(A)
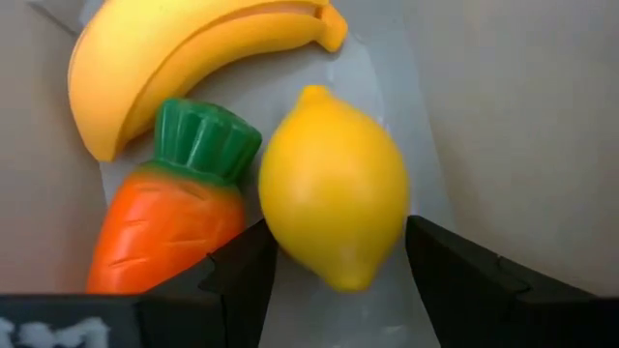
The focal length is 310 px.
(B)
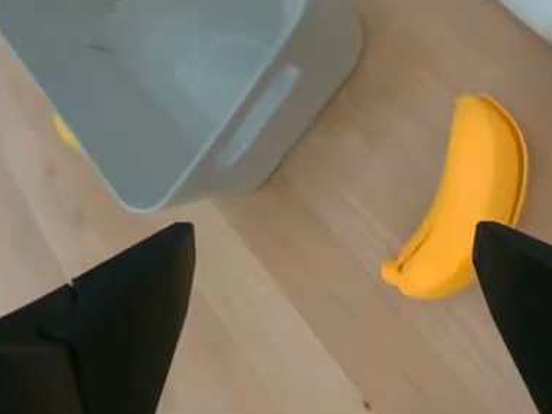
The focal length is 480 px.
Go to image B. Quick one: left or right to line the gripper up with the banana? Right
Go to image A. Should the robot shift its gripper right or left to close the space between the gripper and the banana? Left
